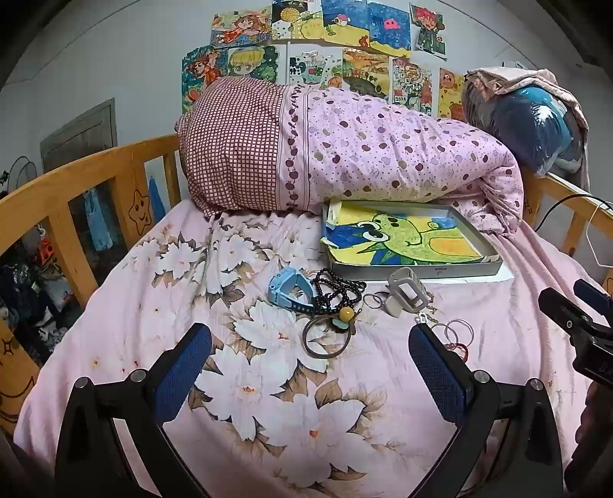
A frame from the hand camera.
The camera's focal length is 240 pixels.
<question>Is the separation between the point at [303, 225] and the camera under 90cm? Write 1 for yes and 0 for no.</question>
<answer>1</answer>
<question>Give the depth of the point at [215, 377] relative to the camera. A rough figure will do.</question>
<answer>21cm.</answer>
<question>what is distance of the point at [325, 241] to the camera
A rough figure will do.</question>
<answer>36cm.</answer>
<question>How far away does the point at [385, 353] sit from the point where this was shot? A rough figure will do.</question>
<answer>24cm.</answer>
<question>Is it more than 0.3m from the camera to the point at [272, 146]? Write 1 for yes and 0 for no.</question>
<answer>1</answer>
